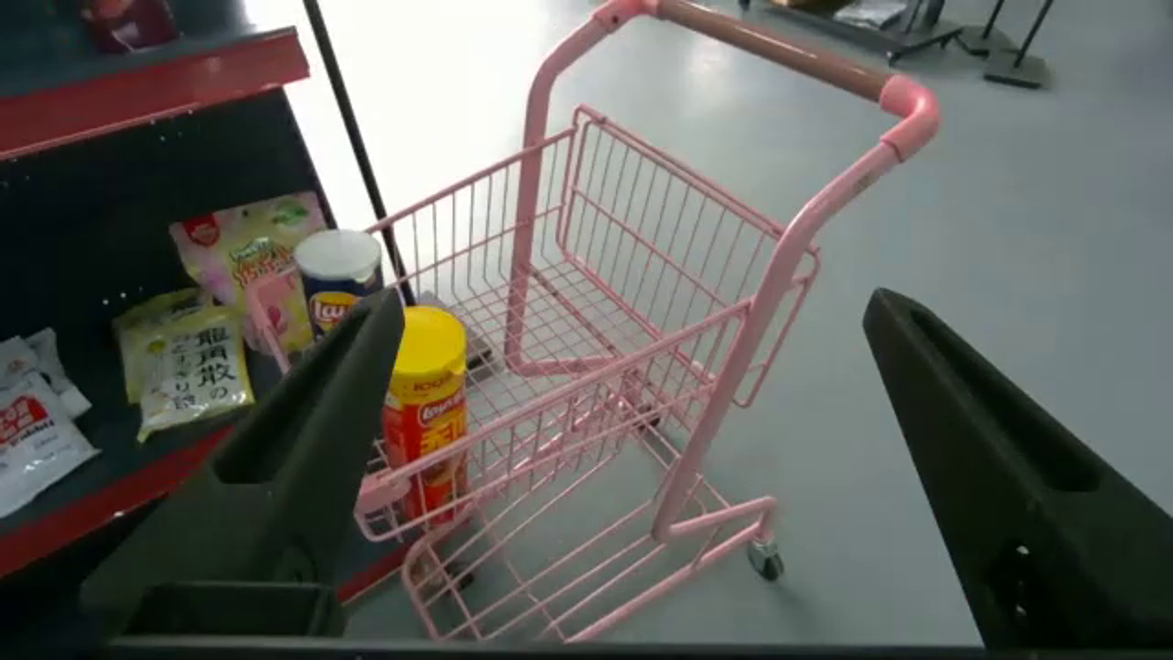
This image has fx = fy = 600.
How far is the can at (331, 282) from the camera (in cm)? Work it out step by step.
Physical span ≈ 6.3 cm
Edges: (303, 289), (380, 270)
Span in pixels = √((380 − 303)² + (289 − 270)²) = 79 px
Distance = focal length × physical span ÷ span in pixels = 600 × 6.3 ÷ 79 = 47.8 cm
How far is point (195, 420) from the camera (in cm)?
74.7
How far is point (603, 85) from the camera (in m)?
2.515
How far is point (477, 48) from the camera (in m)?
2.711
